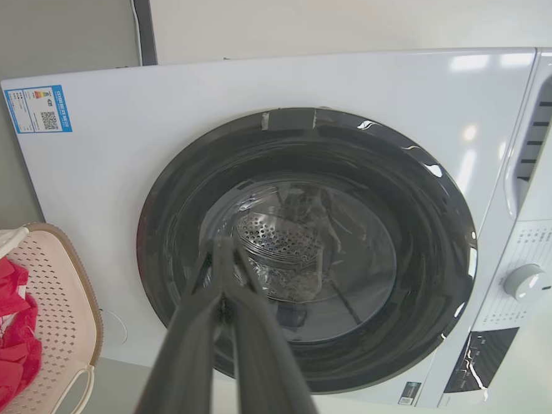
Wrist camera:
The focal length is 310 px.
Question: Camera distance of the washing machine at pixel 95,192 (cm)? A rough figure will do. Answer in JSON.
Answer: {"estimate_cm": 52}

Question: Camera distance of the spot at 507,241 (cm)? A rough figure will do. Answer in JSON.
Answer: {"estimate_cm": 50}

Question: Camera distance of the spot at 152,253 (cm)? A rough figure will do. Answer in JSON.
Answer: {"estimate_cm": 52}

